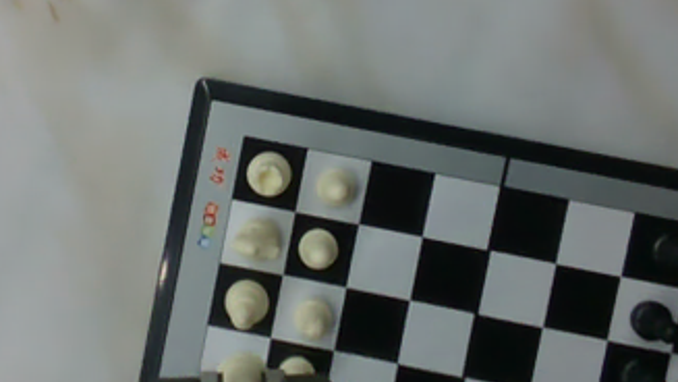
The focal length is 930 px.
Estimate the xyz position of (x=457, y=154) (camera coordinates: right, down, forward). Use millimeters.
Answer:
(40, -13, 327)

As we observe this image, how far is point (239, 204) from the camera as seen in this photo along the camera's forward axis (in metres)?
0.32

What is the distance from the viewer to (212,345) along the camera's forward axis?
327 mm

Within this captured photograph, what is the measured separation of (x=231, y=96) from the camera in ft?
1.04

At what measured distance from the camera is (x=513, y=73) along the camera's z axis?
340mm

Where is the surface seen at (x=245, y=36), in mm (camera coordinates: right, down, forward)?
(-33, -55, 331)

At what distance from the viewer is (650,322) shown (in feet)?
1.08

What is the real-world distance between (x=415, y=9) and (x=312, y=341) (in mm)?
123

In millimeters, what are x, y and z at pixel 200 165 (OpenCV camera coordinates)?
(-48, -9, 320)

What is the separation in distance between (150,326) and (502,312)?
0.12 m

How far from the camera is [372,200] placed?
326 millimetres

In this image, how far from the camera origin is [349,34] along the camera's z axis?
33.4 centimetres

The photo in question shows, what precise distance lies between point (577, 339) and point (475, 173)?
0.07 meters

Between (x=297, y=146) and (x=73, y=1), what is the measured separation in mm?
96

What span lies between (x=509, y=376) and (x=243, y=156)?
0.12 metres

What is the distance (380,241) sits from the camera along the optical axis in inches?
12.91

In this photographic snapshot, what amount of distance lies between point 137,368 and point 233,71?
0.373ft

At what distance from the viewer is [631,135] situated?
0.34m
